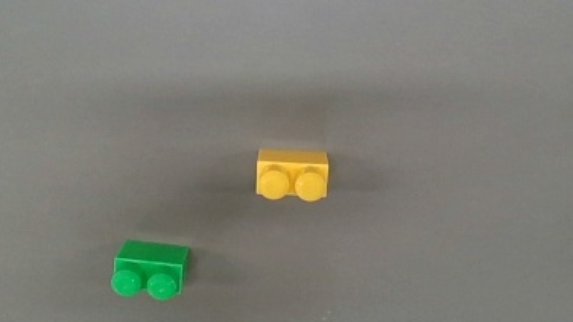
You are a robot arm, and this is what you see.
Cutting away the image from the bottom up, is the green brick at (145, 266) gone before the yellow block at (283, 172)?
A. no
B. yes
B.
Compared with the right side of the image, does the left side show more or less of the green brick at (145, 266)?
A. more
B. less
A.
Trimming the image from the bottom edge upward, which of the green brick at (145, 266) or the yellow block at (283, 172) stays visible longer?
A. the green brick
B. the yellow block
B.
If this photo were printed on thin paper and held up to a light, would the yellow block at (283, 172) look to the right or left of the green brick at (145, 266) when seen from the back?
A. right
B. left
B.
